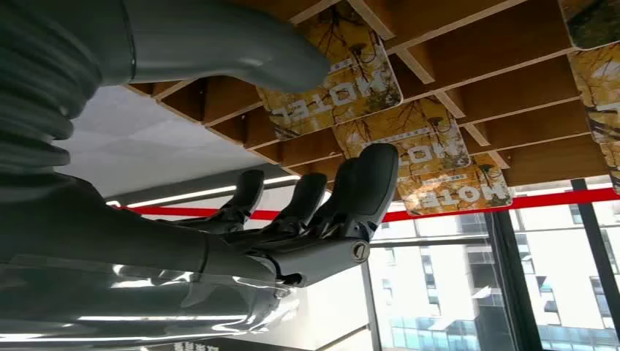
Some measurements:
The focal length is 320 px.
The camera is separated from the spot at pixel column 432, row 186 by 168 millimeters.
